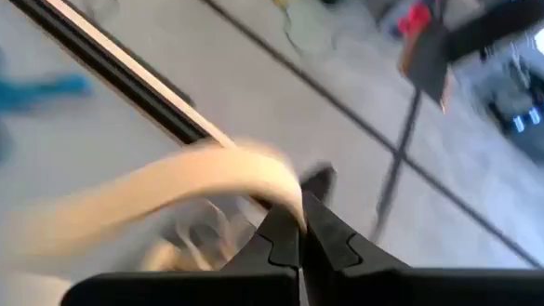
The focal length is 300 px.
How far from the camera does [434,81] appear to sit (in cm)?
262.1

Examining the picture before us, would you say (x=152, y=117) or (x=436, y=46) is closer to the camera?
(x=152, y=117)

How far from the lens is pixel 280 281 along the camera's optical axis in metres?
0.036

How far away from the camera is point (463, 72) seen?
2.842 metres

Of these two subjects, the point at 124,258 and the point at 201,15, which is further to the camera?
the point at 201,15

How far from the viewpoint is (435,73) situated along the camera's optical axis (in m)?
2.696

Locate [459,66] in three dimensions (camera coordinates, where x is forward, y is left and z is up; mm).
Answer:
(2852, -1760, 810)

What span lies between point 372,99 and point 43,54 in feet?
6.647

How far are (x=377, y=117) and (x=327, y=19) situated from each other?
90.0 centimetres

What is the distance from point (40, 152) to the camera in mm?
281

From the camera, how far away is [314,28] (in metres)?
2.221

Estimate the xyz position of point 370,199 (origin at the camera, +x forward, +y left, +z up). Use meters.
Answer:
(1.635, -0.530, -0.251)

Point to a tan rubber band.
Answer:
(200, 178)

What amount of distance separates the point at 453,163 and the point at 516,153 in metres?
0.977

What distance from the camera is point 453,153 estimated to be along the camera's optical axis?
221.1 centimetres

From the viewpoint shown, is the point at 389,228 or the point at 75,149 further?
the point at 389,228

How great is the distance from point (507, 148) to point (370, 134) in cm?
159.6

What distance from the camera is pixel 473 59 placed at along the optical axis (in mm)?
2771
